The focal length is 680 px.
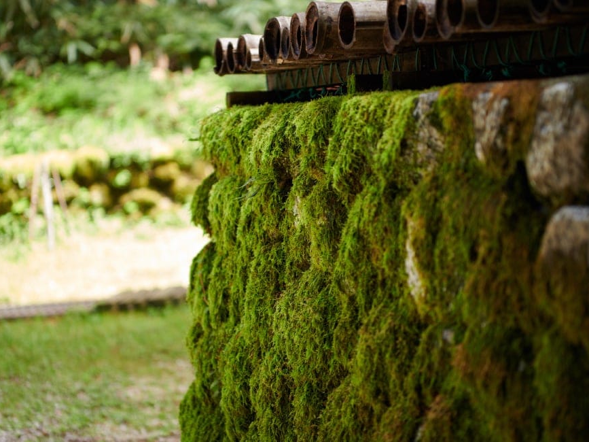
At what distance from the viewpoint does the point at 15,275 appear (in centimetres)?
1095

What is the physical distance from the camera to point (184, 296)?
385 inches

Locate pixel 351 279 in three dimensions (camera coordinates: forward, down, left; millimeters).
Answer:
(2777, 238, -234)

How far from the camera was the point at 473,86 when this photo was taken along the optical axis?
2137 mm

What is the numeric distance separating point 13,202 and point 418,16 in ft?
37.6

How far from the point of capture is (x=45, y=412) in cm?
606

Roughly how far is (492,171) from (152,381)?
221 inches

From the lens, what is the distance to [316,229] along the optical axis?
3.01 metres

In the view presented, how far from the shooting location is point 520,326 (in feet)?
6.43

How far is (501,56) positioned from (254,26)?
1311 centimetres

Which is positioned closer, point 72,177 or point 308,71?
point 308,71

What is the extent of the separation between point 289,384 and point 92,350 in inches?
208

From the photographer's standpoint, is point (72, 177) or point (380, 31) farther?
point (72, 177)

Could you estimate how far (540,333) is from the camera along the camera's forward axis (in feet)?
6.17

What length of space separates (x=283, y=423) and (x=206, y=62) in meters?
13.0

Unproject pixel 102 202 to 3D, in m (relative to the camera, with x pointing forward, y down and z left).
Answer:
(12.97, -0.36, 3.65)

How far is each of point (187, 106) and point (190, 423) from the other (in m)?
11.0

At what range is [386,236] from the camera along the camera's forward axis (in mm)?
2534

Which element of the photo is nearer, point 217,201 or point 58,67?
point 217,201

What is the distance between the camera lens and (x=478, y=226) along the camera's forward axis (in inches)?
80.8

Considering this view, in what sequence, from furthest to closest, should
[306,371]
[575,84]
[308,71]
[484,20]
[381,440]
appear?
1. [308,71]
2. [306,371]
3. [381,440]
4. [484,20]
5. [575,84]

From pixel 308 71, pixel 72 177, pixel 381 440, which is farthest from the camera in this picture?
pixel 72 177

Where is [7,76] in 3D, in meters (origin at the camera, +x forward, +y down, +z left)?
(14.63, -3.10, 6.18)
